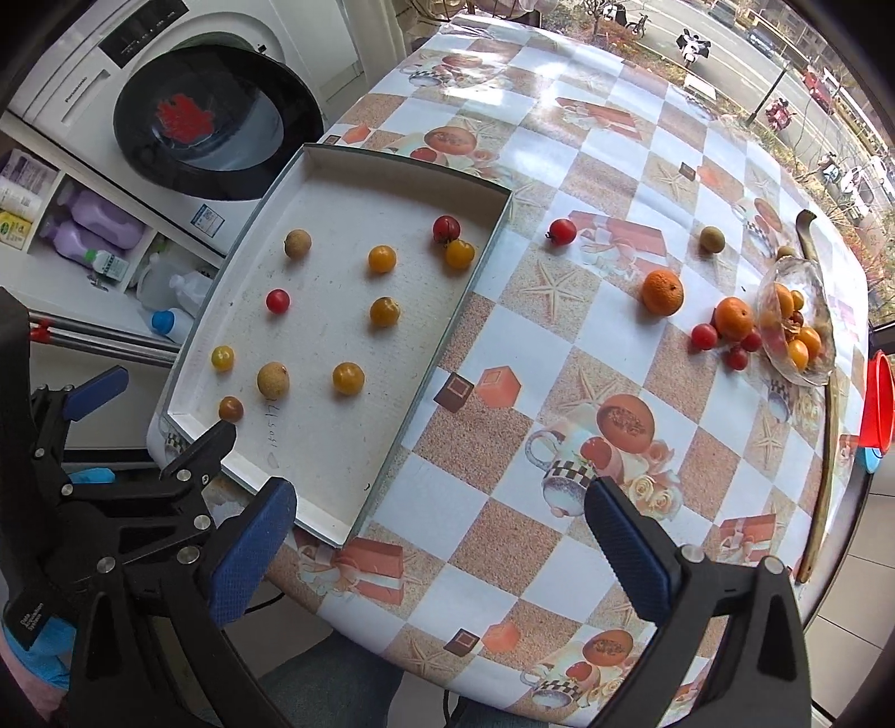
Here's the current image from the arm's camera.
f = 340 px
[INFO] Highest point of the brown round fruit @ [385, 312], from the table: 0.9 inches
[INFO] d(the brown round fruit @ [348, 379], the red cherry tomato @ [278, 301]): 3.7 inches
